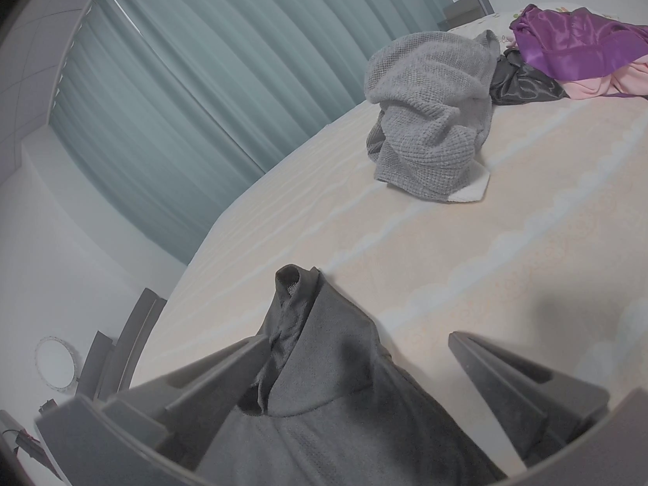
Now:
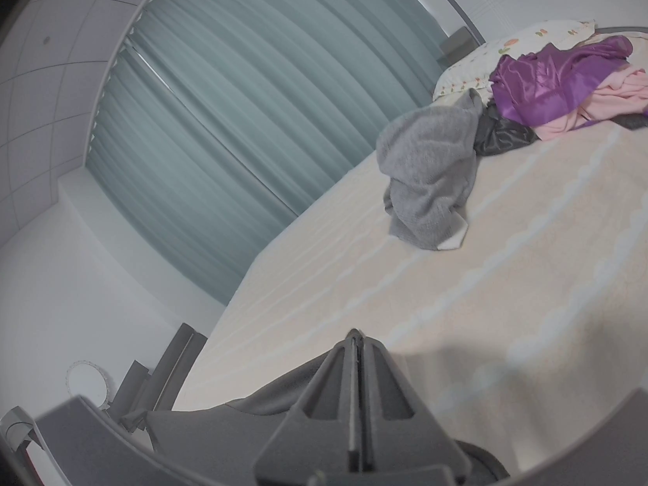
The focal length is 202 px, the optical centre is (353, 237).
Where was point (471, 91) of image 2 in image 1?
[488, 33]
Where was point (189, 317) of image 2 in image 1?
[153, 283]
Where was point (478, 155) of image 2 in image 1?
[493, 101]
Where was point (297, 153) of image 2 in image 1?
[271, 102]
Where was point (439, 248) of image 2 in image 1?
[451, 200]
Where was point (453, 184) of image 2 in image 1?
[467, 123]
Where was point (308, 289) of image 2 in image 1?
[264, 250]
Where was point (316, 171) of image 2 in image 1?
[291, 125]
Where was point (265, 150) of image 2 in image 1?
[236, 97]
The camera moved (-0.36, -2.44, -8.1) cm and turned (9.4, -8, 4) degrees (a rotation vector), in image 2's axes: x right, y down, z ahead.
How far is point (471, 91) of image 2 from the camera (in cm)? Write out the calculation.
Same point in image 1: (488, 33)
Lens distortion: too large to triangulate
Depth: about 28.0 cm
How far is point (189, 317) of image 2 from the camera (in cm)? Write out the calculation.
Same point in image 1: (153, 283)
Lens distortion: too large to triangulate
Depth: about 177.7 cm
